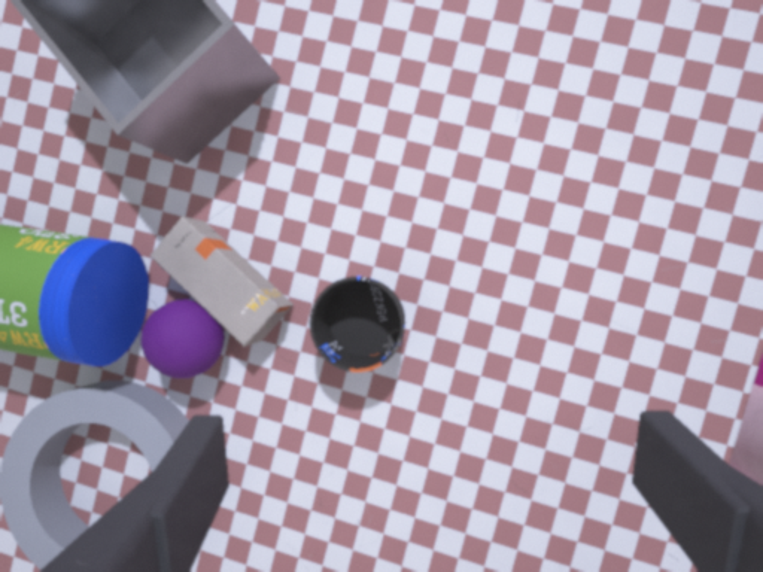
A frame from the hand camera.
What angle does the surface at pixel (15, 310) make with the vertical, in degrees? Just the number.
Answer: 81
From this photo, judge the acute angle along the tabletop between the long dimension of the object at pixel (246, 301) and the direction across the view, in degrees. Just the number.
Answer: 42
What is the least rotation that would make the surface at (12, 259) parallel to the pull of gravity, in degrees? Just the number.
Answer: 57
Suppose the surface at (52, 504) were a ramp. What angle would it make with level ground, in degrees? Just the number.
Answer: 90
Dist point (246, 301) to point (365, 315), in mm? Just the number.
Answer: 64
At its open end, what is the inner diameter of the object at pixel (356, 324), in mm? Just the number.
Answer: 44
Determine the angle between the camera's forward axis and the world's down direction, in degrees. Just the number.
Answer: 8
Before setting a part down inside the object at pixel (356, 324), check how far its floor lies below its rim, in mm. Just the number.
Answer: 29
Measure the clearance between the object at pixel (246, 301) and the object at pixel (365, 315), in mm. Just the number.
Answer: 20
